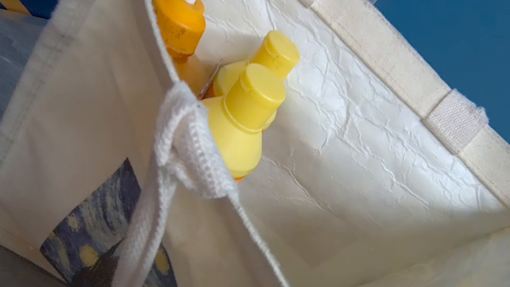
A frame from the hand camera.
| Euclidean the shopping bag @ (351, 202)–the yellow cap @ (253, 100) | 0.169 m |
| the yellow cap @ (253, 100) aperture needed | 0.028 m |
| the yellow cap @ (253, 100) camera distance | 0.202 m |
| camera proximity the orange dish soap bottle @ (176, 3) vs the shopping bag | The orange dish soap bottle |
